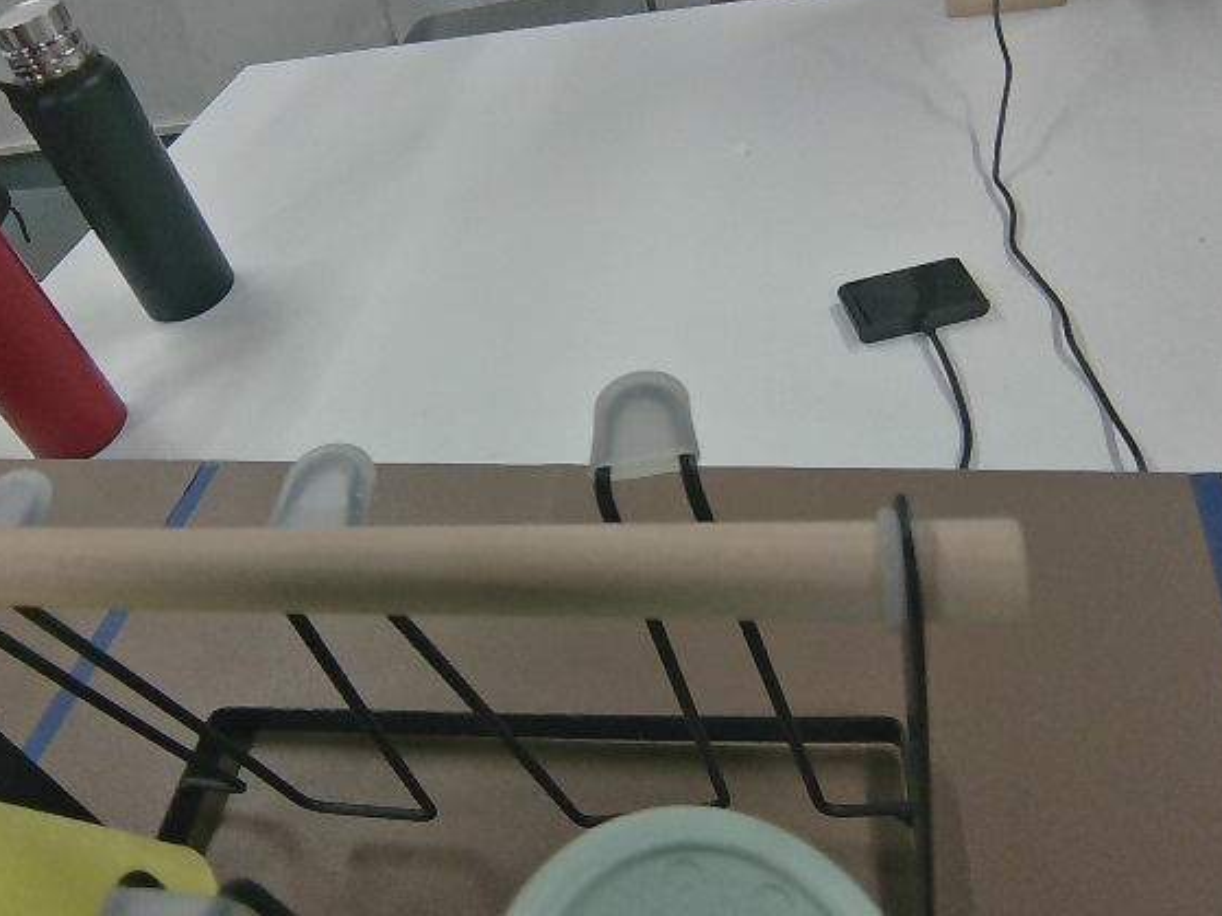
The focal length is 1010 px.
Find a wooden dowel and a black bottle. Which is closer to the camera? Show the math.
Wooden dowel: at (814, 571), depth ≈ 13.9 cm
Black bottle: at (71, 95), depth ≈ 65.1 cm
Depths: 13.9 < 65.1
Closer to the camera: wooden dowel
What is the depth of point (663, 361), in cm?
61.2
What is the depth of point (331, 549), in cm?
16.1
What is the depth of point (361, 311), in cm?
72.1
